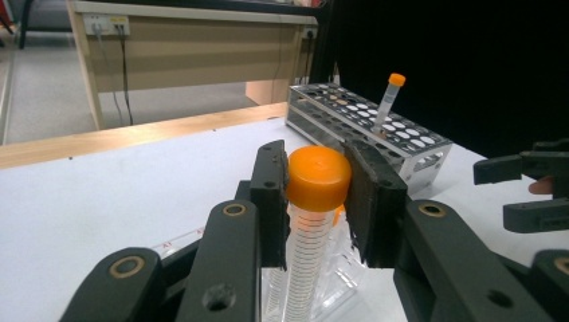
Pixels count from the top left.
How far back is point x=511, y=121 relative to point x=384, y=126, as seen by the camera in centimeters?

54.1 cm.

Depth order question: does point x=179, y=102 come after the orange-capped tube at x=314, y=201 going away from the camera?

Yes.

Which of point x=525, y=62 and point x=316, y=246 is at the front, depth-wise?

Point x=316, y=246.

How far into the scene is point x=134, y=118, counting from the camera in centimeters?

195.0 cm.

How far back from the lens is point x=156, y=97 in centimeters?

230.6 cm.

